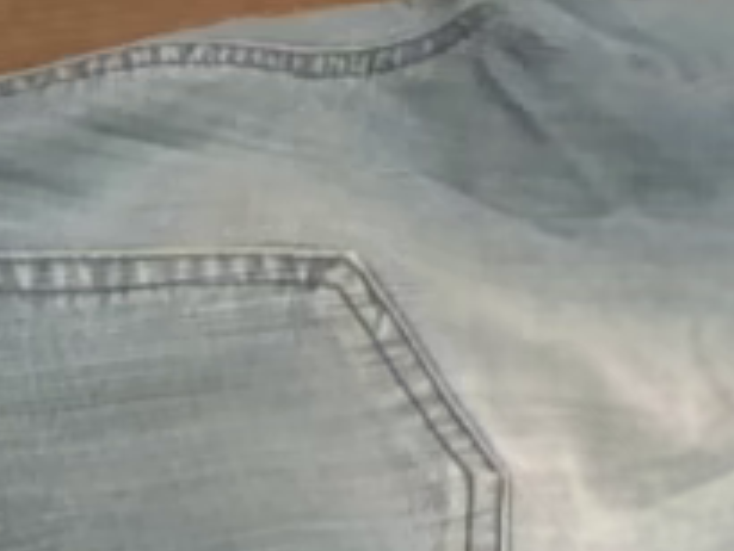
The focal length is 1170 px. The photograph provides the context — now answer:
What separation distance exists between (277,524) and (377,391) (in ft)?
0.130

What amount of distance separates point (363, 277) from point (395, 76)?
79 millimetres

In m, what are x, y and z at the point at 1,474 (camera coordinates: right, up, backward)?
(-0.070, -0.039, -0.237)

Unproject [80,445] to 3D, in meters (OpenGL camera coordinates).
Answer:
(-0.057, -0.035, -0.244)

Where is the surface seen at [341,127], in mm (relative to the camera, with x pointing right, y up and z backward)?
(-6, 40, -318)

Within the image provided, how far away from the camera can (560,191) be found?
1.094 feet

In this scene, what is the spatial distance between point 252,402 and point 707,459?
12.6cm

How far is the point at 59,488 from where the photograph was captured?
0.238 m

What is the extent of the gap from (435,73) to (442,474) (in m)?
0.124

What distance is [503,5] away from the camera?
0.339 m

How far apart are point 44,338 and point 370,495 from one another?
7.6 cm

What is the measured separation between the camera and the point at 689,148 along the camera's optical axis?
13.62 inches

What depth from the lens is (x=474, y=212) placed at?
321 millimetres

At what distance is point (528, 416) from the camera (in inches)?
11.21

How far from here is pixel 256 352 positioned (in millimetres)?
263

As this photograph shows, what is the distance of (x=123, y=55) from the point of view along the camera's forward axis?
28.5cm

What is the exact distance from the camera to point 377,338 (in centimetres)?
27.5
